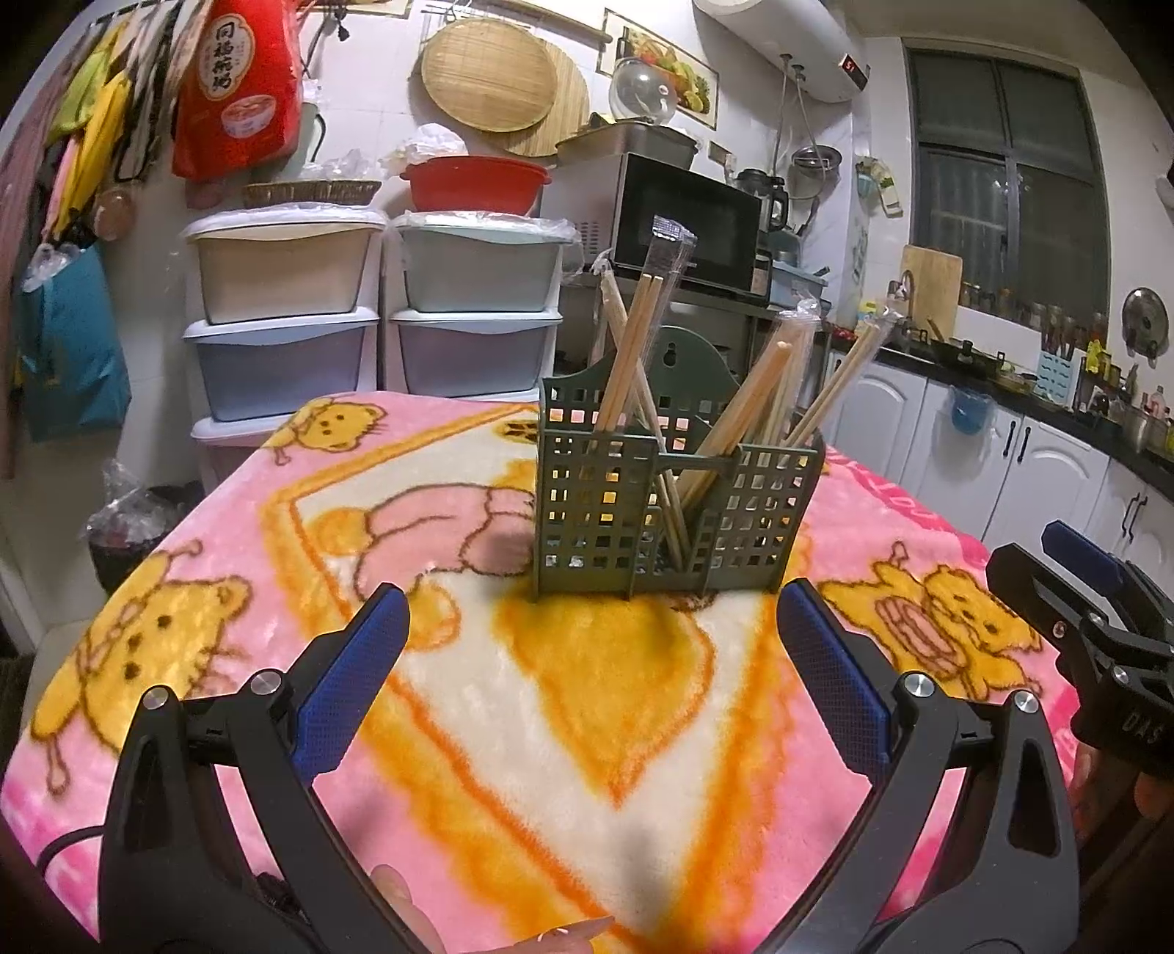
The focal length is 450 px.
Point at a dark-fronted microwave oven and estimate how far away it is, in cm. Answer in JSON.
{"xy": [613, 197], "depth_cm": 81.8}
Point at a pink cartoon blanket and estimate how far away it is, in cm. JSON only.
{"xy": [556, 759], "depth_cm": 16.3}
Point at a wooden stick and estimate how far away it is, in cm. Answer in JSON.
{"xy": [629, 352], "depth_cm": 21.3}
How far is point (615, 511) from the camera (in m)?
0.253
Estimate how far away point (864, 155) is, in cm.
149.7
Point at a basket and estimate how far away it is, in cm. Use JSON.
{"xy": [596, 521], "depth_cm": 25.5}
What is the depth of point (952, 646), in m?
0.226
